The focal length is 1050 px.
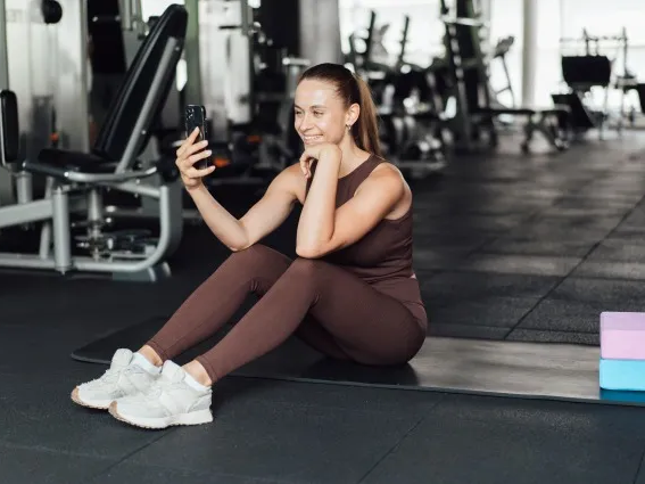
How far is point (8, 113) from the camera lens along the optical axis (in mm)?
3947

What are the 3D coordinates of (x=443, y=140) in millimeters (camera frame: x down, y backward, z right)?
(-935, -9698, 1114)

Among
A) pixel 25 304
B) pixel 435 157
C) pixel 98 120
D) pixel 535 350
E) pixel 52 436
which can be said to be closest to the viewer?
pixel 52 436

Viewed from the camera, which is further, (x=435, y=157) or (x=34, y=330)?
(x=435, y=157)

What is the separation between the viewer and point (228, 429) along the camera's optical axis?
2.04 meters

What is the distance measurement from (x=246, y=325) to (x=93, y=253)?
6.88 feet

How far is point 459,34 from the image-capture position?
387 inches

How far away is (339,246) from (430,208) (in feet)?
12.1

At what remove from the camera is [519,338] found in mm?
2839

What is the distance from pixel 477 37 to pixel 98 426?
8211 millimetres

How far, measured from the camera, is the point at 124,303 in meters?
3.39

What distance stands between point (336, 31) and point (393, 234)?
631cm

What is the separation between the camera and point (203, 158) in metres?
2.08

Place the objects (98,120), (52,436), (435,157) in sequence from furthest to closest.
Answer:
(435,157) > (98,120) > (52,436)

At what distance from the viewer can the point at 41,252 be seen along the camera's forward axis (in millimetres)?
4076

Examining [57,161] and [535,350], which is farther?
[57,161]

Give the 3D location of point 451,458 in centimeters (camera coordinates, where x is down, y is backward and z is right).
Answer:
(38, -187, 23)

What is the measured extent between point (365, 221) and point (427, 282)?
61.4 inches

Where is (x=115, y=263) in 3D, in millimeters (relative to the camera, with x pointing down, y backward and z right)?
(79, -3834, -753)

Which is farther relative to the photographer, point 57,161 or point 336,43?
point 336,43

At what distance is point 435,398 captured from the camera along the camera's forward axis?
224 cm

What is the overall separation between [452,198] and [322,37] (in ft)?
8.53

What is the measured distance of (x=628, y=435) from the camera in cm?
198
